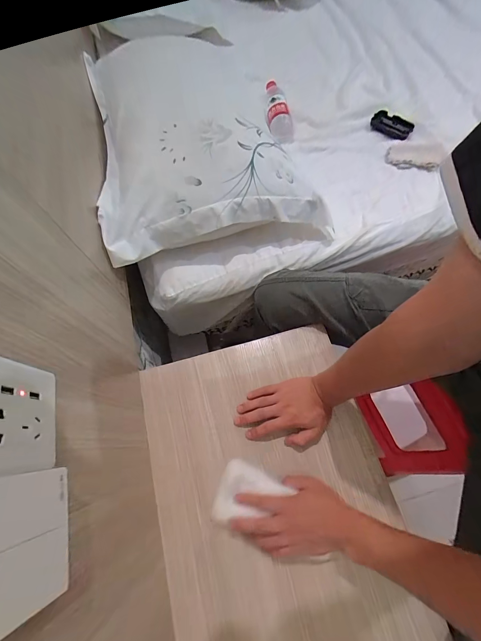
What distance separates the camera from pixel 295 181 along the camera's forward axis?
0.566m

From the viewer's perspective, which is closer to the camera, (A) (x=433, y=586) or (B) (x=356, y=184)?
(A) (x=433, y=586)

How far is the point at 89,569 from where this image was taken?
0.265 m

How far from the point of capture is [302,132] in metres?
0.769

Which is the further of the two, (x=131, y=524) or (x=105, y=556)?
(x=131, y=524)

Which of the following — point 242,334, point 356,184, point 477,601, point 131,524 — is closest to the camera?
point 477,601

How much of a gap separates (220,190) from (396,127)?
600 millimetres

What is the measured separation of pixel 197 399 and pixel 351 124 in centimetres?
84.3

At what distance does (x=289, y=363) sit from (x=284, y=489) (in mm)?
213

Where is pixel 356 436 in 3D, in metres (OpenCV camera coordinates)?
(0.211, 0.212, 0.514)

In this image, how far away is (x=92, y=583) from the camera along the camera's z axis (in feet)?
0.874

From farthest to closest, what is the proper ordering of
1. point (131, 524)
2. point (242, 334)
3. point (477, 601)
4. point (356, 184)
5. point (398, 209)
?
point (242, 334) > point (356, 184) > point (398, 209) > point (131, 524) > point (477, 601)

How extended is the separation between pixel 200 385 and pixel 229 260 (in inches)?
10.59

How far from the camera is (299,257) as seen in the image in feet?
1.987

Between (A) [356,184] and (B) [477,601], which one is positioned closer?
(B) [477,601]

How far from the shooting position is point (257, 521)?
0.417 meters

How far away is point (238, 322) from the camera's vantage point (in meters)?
0.803

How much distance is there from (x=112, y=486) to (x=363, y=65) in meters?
1.289

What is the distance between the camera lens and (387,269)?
762mm

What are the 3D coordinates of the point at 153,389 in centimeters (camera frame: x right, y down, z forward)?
(-16.4, 13.1, 53.1)

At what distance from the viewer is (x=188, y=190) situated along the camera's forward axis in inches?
20.33

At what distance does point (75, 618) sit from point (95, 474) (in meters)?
0.114

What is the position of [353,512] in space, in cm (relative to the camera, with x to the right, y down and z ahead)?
(15.3, 26.0, 38.1)
